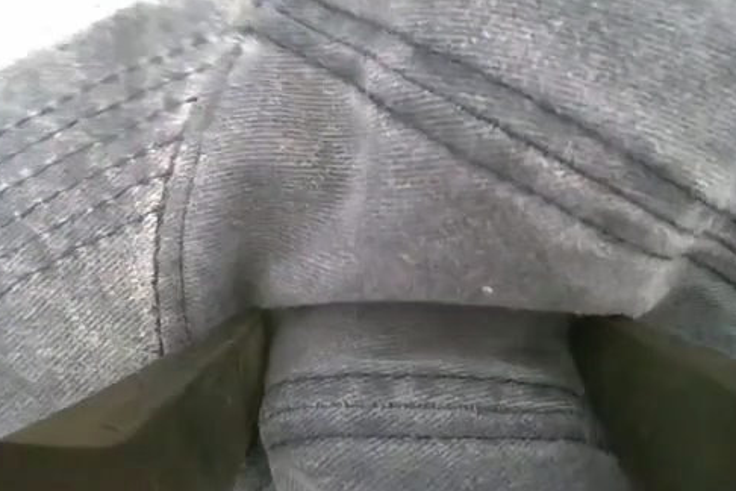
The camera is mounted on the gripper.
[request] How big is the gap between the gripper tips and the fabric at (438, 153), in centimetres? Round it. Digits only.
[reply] 4
